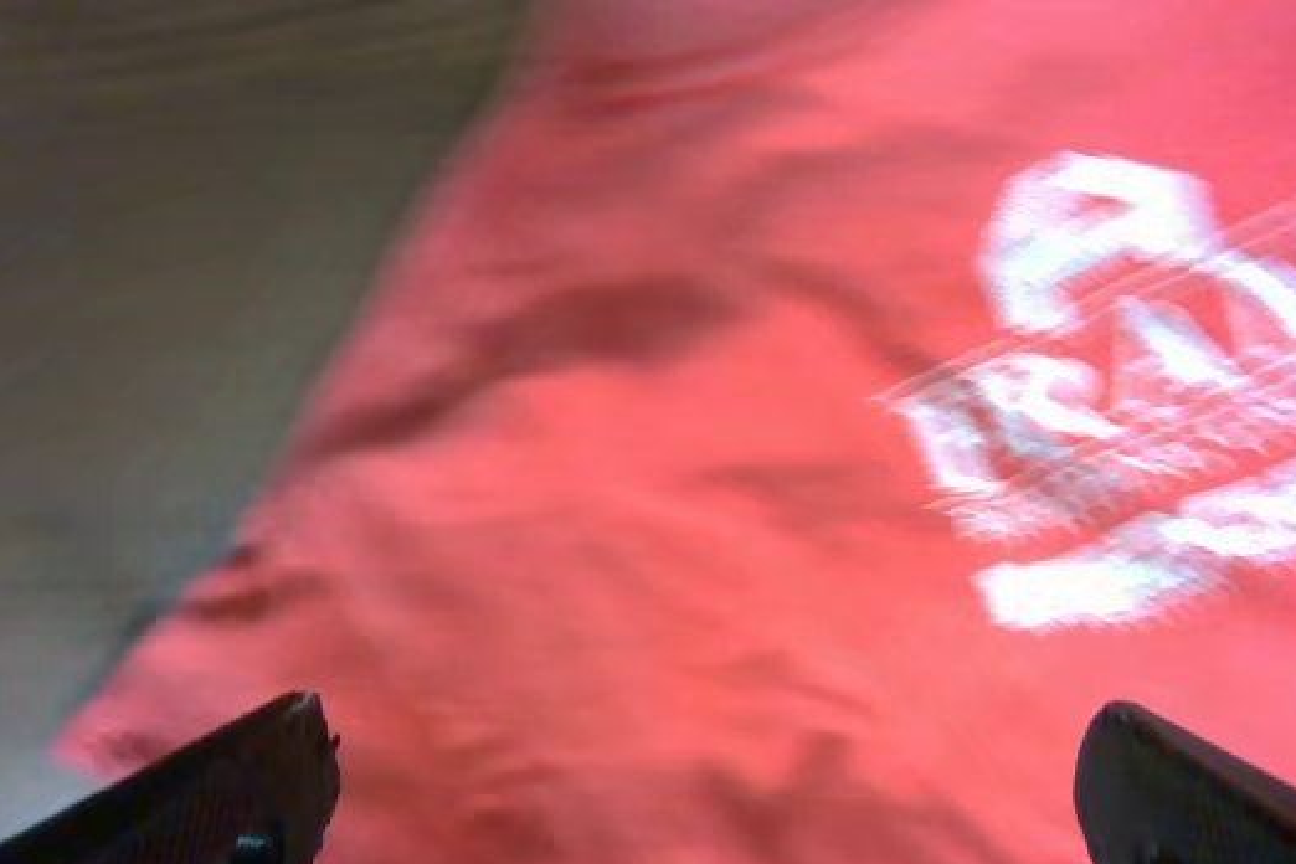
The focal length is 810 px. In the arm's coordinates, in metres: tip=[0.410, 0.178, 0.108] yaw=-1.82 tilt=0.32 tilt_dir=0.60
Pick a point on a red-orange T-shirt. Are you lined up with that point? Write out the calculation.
Red-orange T-shirt: pixel (907, 410)
Where the gripper would land: (818, 488)
Gap right in the image ≈ 0.021 m
Gap up in the image ≈ 0.021 m
Image right, in the arm's axes = (cos(yaw), sin(yaw)) = (cos(-1.82), sin(-1.82)) = (-0.247, -0.969)
Image up, in the arm's axes = (-sin(yaw), cos(yaw)) = (0.969, -0.247)
Move = gap right × image right + gap up × image up = 0.021 × (-0.247, -0.969) + 0.021 × (0.969, -0.247) = (0.015, -0.026) m
New position = tip + move = (0.410, 0.178) + (0.015, -0.026) = (0.425, 0.152) m
Length of the move = √(0.015² + (-0.026)²) = 0.030 m
Lined up (within 0.02 m)? 0.030 ≥ 0.02, so no
